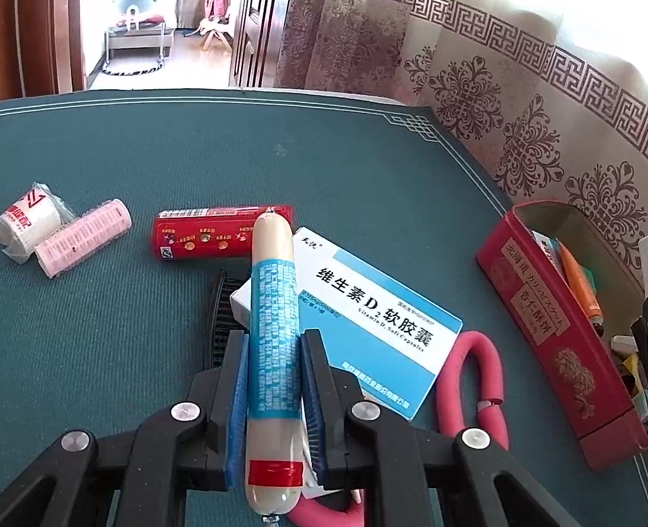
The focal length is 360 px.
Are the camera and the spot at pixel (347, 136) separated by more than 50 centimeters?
No.
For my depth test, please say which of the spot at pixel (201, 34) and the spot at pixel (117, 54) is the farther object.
The spot at pixel (201, 34).
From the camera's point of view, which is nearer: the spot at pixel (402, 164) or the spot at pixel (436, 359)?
The spot at pixel (436, 359).
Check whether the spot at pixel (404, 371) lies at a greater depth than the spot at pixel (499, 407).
No.
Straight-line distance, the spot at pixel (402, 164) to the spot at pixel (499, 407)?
28.7 centimeters.
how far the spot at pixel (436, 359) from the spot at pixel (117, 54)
364.8 centimeters.
